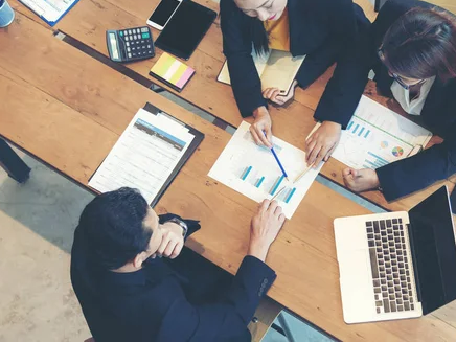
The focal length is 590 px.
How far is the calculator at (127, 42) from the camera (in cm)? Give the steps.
Edges: (106, 46), (154, 46)
Physical span ≈ 17.9 cm
Apparent span = 154 − 106 = 48 px
Depth = focal length × physical span ÷ apparent span = 590 × 17.9 ÷ 48 = 220.0 cm
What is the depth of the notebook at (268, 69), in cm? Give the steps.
Edges: (223, 62), (297, 74)
Physical span ≈ 27.3 cm
Apparent span = √((297 − 223)² + (74 − 62)²) = 75 px
Depth = focal length × physical span ÷ apparent span = 590 × 27.3 ÷ 75 = 214.8 cm
